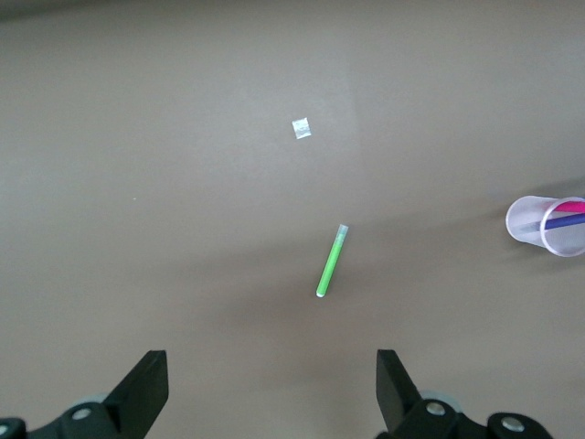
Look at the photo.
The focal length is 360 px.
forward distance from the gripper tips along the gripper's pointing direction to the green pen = 17 inches
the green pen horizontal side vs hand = right
